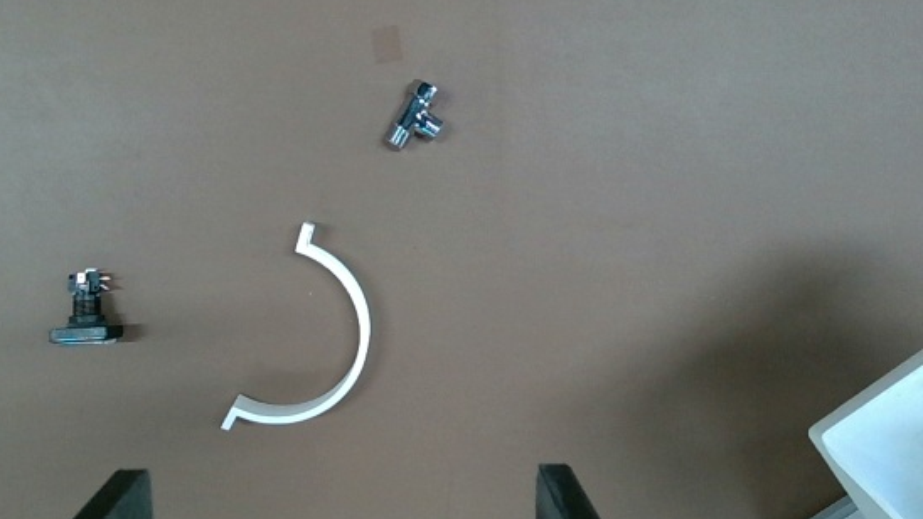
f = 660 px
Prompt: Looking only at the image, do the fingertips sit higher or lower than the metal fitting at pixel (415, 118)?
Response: In the image, the fingertips appear lower than the metal fitting at pixel (415, 118).

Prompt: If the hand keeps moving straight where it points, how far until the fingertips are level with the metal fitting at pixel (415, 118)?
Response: Approx. 15.6 in.

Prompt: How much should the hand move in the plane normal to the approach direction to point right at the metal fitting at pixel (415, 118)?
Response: The gripper should go 1.2 in to the right and 4.9 in up.

